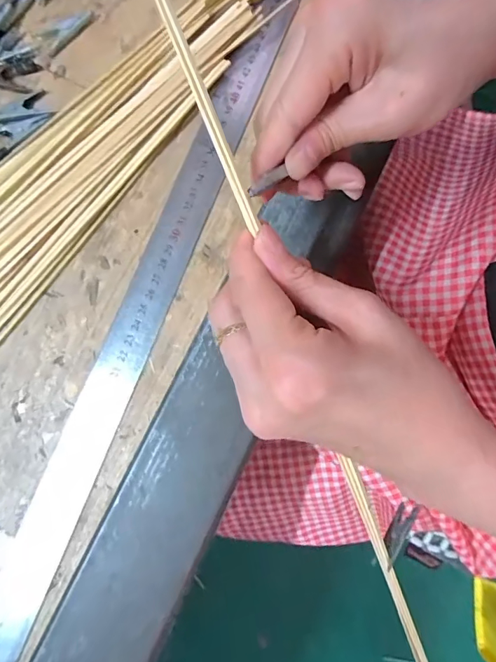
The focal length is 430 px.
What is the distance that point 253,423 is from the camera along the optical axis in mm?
162

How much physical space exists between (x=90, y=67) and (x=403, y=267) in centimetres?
26.6

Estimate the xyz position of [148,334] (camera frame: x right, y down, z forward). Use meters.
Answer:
(-0.058, -0.003, 0.267)

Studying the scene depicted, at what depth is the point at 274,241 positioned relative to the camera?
6.86 inches

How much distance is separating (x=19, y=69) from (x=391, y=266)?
29.4 cm

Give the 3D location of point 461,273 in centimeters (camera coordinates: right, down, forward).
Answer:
(15.0, -4.5, 28.7)

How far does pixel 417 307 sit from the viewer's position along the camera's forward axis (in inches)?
11.93

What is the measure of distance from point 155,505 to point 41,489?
0.067m

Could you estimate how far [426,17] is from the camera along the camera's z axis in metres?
0.154

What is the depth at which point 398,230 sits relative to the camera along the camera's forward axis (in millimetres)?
338

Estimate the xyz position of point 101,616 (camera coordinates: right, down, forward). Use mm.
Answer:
(-75, 145, 253)

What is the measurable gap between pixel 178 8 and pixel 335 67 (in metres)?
0.190

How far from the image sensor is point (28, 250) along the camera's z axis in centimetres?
26.8

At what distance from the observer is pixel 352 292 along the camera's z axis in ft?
0.559

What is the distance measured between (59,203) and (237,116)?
0.412 ft

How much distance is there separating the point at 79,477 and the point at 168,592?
0.078m

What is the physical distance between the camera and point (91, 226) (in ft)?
0.888

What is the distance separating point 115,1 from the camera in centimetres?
28.3
